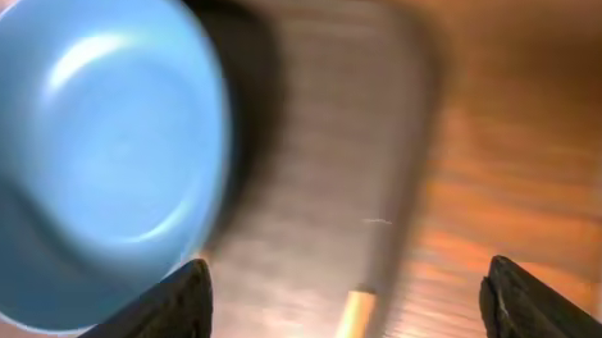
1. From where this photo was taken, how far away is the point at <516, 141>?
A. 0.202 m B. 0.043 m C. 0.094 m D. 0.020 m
A
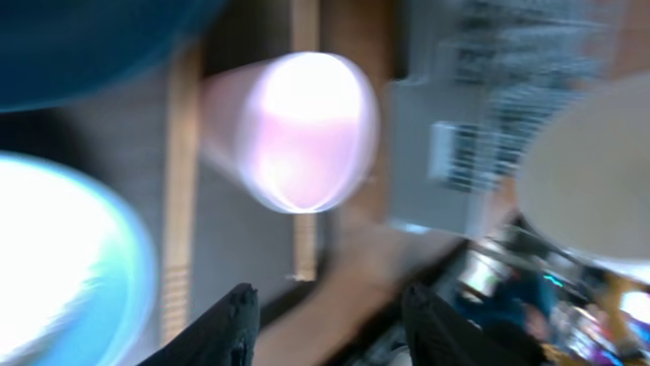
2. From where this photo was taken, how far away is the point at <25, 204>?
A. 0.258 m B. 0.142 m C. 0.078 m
B
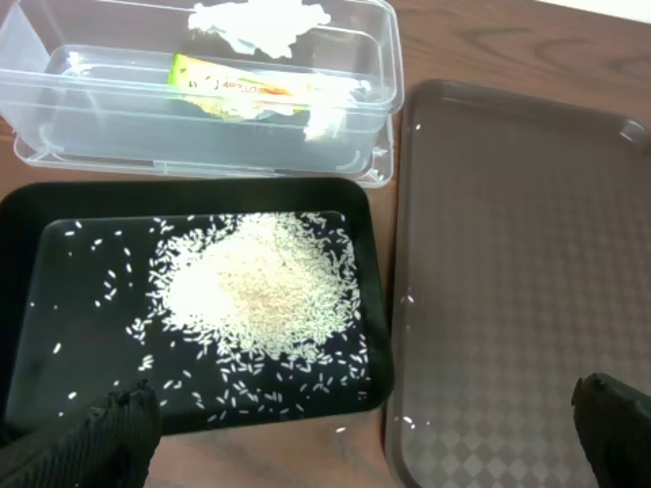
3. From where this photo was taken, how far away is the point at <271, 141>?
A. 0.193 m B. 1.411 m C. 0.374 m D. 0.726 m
C
